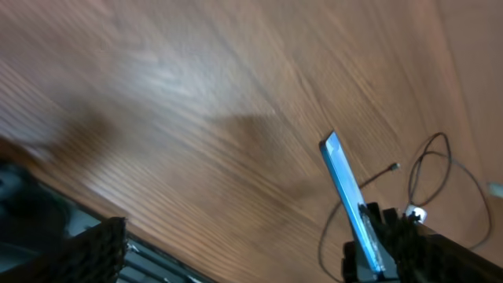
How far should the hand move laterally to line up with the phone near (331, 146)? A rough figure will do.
right: 0.09m
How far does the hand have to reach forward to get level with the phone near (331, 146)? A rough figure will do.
0.17m
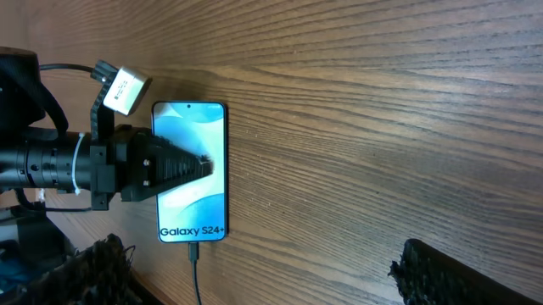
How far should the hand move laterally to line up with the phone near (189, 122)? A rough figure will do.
left: 0.08m
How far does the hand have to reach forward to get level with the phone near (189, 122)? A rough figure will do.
0.20m
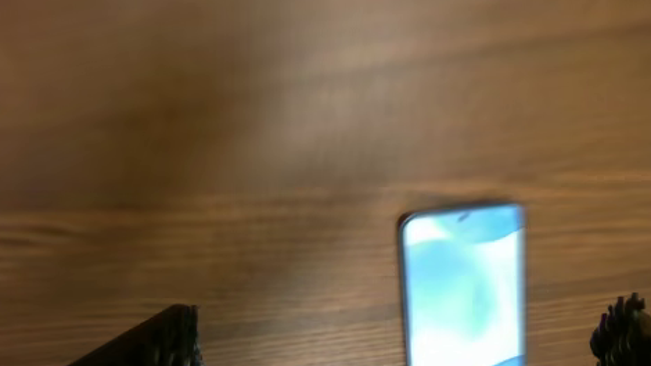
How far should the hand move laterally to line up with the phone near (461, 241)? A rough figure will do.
right: 0.05m
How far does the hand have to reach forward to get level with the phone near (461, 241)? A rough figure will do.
0.15m
